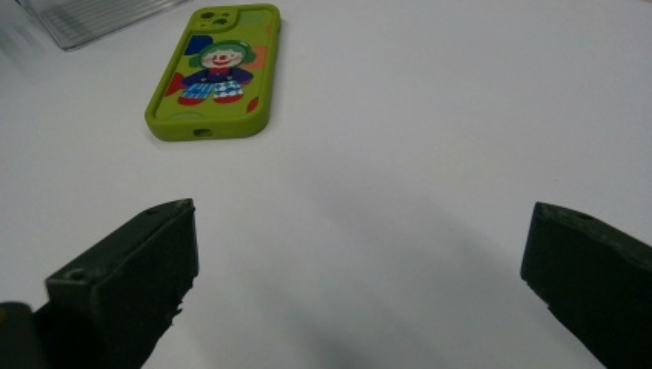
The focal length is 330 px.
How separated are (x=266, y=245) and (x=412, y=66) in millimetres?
167

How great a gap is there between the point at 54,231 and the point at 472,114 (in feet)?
0.801

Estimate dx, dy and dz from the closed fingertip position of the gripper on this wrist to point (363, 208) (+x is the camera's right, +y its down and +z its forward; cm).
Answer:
(1.1, 0.3, 5.7)

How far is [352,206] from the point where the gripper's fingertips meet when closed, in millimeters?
58

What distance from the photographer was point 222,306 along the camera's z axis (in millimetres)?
143

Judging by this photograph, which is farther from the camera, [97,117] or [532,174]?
[97,117]

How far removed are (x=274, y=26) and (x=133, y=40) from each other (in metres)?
0.128

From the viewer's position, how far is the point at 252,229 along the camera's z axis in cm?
16.6

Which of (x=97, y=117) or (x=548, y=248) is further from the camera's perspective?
(x=97, y=117)

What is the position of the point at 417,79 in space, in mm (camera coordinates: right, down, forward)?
(64, -74, 231)

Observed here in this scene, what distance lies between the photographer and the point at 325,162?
18.9cm

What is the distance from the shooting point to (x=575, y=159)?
0.181 metres

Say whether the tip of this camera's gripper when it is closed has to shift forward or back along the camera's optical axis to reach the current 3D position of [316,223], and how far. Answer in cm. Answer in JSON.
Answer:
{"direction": "forward", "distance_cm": 5.3}

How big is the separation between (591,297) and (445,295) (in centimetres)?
7.6

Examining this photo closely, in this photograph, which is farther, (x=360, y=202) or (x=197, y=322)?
(x=360, y=202)

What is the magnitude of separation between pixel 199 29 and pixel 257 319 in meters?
0.232

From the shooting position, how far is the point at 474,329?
13.2 centimetres

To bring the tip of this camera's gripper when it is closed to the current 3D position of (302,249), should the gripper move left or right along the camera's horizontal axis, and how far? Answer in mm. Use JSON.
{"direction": "left", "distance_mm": 20}

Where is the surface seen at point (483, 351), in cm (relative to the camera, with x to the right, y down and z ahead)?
(6.1, 6.4, 12.7)

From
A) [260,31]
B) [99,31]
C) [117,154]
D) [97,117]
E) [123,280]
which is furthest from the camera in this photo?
[99,31]

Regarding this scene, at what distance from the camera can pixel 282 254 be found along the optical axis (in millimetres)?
157

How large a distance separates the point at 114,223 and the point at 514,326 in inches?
7.59

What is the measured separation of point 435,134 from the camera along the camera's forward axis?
198 millimetres

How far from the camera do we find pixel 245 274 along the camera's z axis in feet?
0.498

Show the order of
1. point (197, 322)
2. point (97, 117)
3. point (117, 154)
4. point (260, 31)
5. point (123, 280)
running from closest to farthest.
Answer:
point (123, 280) < point (197, 322) < point (117, 154) < point (97, 117) < point (260, 31)

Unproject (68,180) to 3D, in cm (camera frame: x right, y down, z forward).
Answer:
(-14.9, -0.3, 19.2)

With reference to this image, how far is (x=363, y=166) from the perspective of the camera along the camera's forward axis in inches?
7.31
